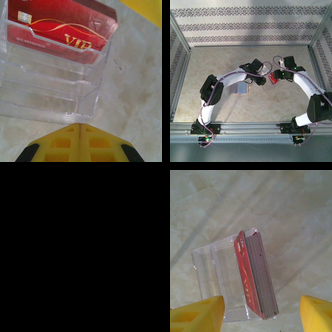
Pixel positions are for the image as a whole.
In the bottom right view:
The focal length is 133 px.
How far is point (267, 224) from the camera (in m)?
0.21
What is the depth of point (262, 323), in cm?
20.5
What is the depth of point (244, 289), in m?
0.17
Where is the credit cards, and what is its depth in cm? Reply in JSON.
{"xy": [254, 274], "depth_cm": 13.1}
